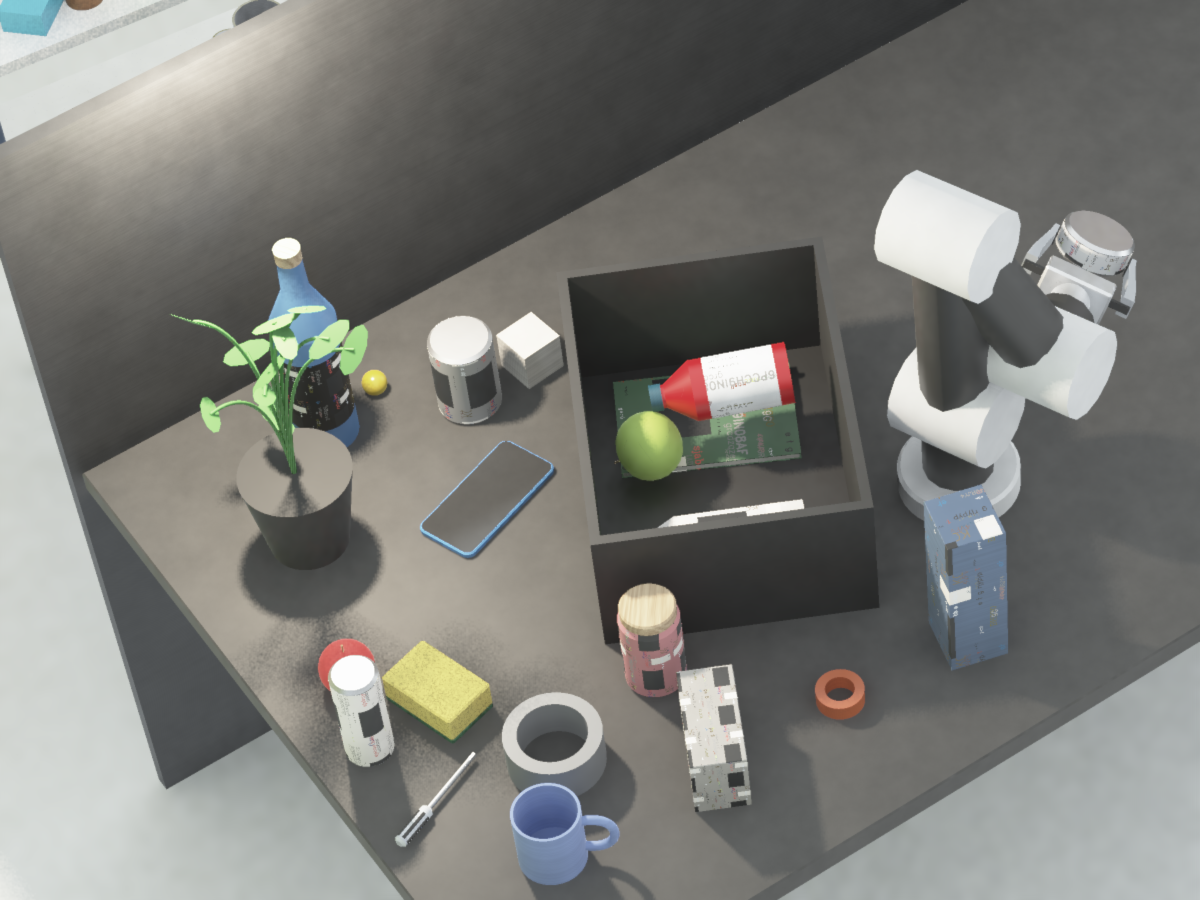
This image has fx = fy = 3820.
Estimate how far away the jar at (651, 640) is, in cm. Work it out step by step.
Physical size ≈ 6.4 cm
Edges: (621, 644), (682, 636)
Apparent size = √((682 - 621)² + (644 - 636)²) = 62 px
Depth = focal length × physical size / apparent size = 3820 × 6.4 / 62 = 394.3 cm
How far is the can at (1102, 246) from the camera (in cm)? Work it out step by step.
Physical size ≈ 8.4 cm
Edges: (1061, 226), (1128, 259)
Apparent size = √((1128 - 1061)² + (259 - 226)²) = 75 px
Depth = focal length × physical size / apparent size = 3820 × 8.4 / 75 = 427.8 cm
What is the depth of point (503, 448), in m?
4.327
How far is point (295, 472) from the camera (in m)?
4.186
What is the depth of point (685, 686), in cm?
399.3
